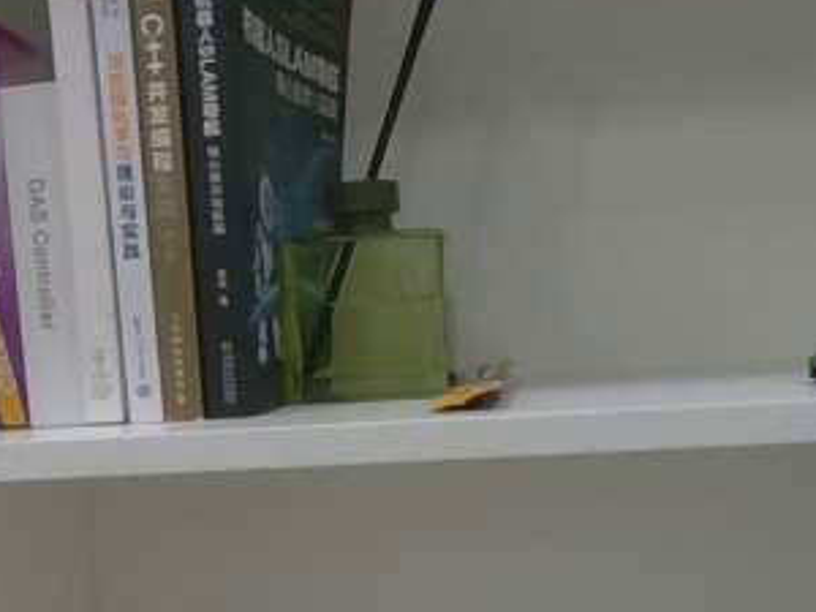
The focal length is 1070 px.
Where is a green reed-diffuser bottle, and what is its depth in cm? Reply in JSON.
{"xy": [365, 306], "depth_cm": 57.0}
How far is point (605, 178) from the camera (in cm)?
67.1
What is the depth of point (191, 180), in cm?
51.4
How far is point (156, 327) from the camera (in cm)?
52.2
